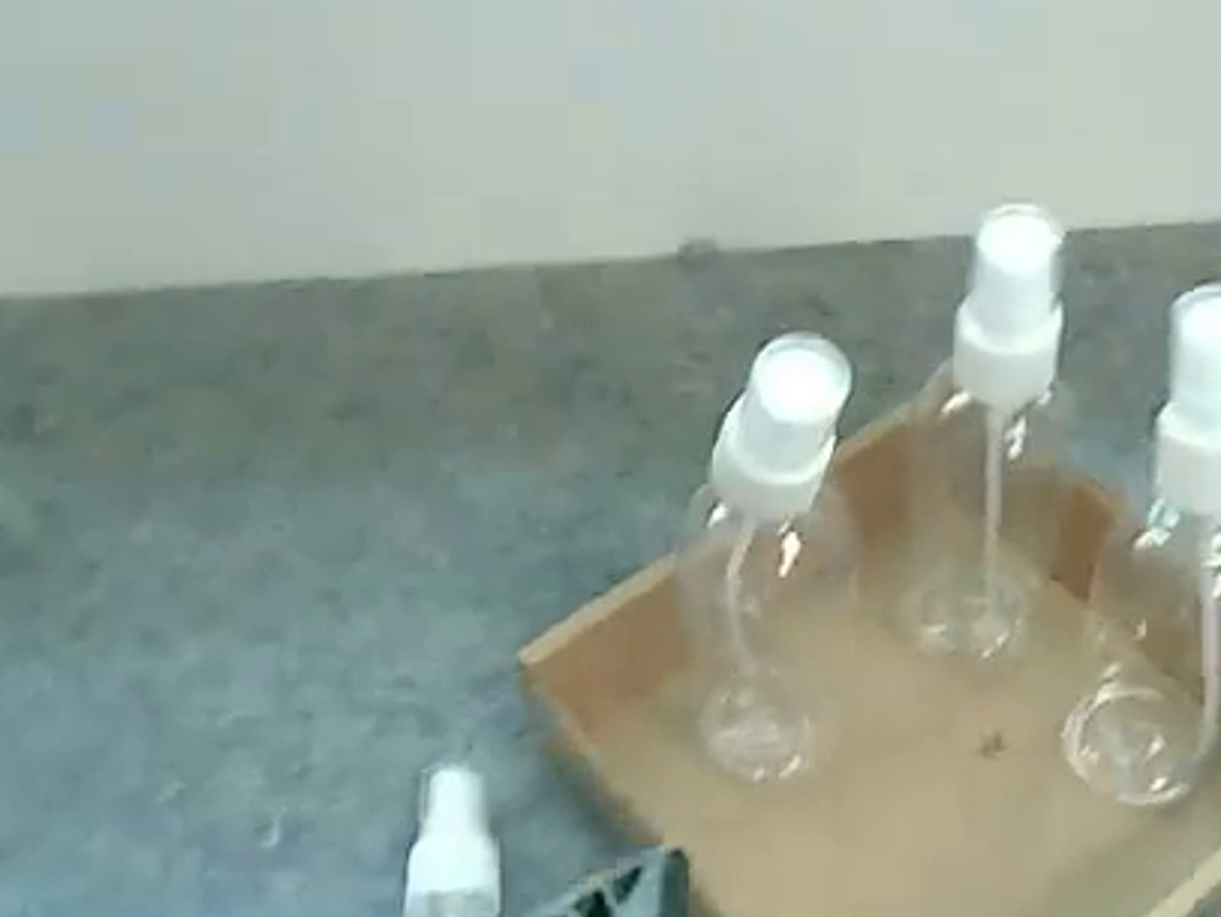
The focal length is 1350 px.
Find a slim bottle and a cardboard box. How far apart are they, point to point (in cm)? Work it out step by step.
Slim bottle: at (990, 419), depth ≈ 31.2 cm
Cardboard box: at (936, 897), depth ≈ 34.3 cm
Offset in the image plane ≈ 11.7 cm
Depth offset = 34.3 - 31.2 = 3.1 cm
Straight-line distance = sqrt(offset in the image plane^2 + depth offset^2) = sqrt(11.7^2 + 3.1^2) = 12.1 cm
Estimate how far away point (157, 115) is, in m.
0.439
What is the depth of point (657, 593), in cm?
35.5
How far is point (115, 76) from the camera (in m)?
0.427
